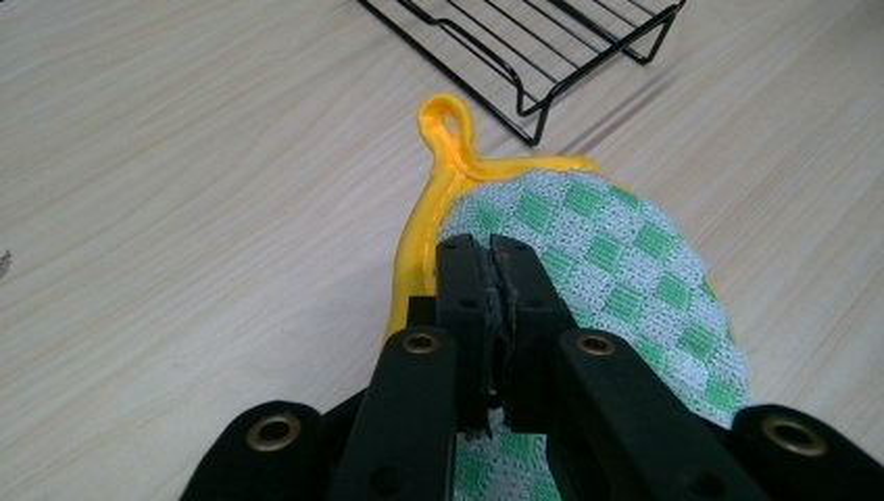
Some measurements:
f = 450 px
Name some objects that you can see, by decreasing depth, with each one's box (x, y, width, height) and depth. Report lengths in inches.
black wire rack: [359, 0, 327, 146]; 11.8 in
green checkered pot holder: [438, 169, 313, 332]; 5.6 in

